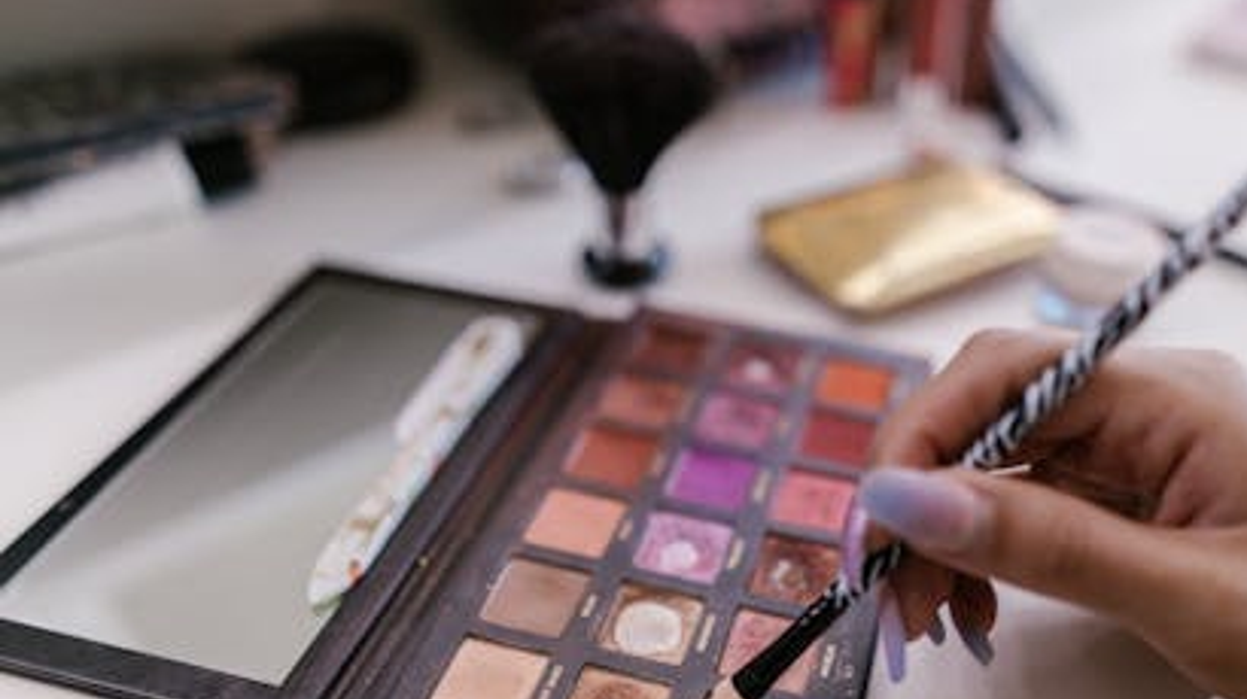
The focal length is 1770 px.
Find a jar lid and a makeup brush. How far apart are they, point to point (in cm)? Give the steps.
Jar lid: at (1102, 253), depth ≈ 54.2 cm
Makeup brush: at (996, 445), depth ≈ 41.8 cm
Gap across the image ≈ 7.9 cm
Depth gap = 54.2 - 41.8 = 12.4 cm
Distance = sqrt(gap across the image^2 + depth gap^2) = sqrt(7.9^2 + 12.4^2) = 14.7 cm
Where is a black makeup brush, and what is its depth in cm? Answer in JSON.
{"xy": [618, 120], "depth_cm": 50.6}
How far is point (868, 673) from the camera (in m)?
0.438
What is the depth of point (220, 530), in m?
0.469
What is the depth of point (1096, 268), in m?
0.540
